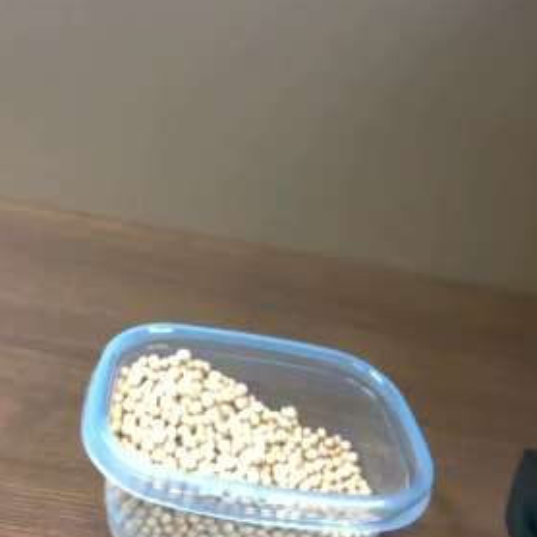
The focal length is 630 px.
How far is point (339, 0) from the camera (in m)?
0.55
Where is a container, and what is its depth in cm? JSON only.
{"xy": [199, 522], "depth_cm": 26.2}
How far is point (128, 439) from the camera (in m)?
0.27
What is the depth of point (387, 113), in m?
0.59
